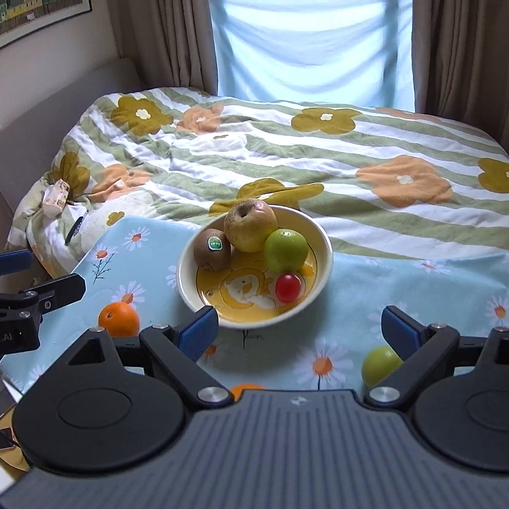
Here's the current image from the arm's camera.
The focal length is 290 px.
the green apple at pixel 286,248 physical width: 53 mm.
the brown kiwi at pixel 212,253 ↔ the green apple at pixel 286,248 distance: 97 mm.
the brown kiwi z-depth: 361 mm.
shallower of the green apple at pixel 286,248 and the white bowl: The green apple.
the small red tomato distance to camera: 330 mm.
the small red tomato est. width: 29 mm.
